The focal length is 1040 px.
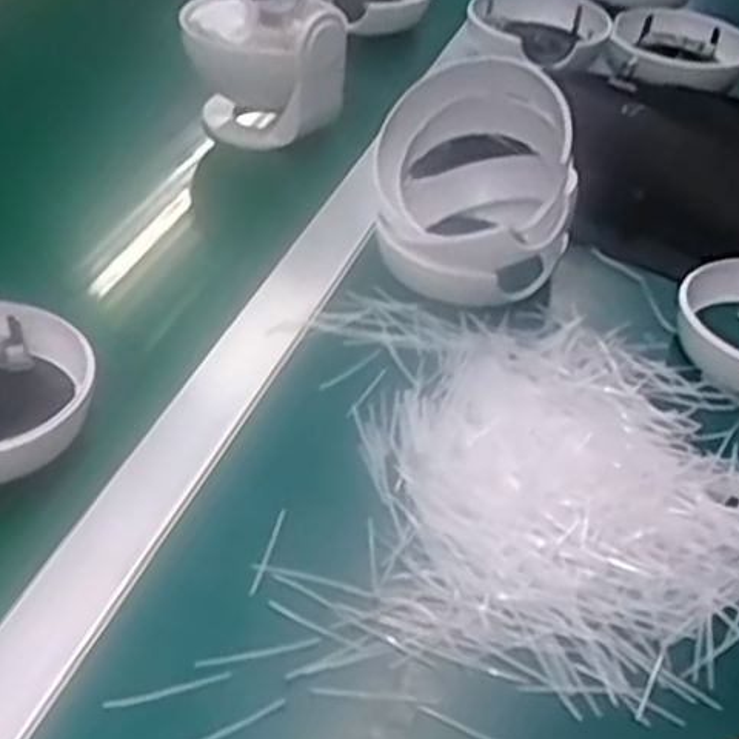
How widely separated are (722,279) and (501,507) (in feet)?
0.82

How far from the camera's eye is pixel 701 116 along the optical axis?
2.374ft

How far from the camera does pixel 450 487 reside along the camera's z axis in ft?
1.65

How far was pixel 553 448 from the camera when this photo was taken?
0.52 metres

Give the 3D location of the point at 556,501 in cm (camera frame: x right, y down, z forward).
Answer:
(8.9, 6.3, 49.4)

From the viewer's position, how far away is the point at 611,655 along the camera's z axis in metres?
0.44

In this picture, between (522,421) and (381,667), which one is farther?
(522,421)

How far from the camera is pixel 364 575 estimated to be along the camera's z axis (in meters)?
0.46

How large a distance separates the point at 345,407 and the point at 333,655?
0.16 meters

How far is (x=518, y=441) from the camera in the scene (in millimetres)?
526

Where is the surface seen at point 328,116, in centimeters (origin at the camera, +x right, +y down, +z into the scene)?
(-2.9, -17.8, 75.6)

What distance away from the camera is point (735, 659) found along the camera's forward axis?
45.1 centimetres

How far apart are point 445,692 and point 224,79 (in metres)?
0.52

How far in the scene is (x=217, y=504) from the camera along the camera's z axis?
0.49 metres

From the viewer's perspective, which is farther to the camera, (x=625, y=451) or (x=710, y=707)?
(x=625, y=451)

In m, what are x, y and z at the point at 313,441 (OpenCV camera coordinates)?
(-0.029, 0.037, 0.533)

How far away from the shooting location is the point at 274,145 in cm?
77.5

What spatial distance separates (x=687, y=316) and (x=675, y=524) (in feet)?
0.54

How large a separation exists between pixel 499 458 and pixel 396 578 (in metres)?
0.09

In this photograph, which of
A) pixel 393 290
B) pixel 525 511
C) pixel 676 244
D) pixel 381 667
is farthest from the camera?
pixel 676 244

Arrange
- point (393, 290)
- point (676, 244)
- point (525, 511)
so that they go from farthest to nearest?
point (676, 244) > point (393, 290) > point (525, 511)

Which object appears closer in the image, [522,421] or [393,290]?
[522,421]

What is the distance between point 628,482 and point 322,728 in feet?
0.66
